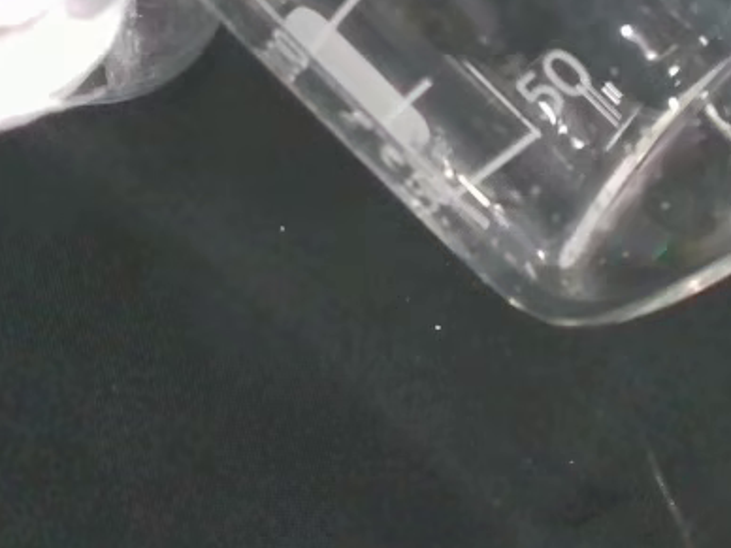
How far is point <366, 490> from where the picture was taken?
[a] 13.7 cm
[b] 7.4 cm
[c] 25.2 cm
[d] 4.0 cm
c

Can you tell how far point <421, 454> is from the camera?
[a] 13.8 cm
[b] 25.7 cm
b

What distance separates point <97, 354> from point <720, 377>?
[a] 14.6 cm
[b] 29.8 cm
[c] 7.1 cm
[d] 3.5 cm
a

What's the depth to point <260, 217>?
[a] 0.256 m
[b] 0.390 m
a

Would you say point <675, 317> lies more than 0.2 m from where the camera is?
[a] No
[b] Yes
b

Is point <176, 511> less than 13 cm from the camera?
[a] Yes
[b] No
b

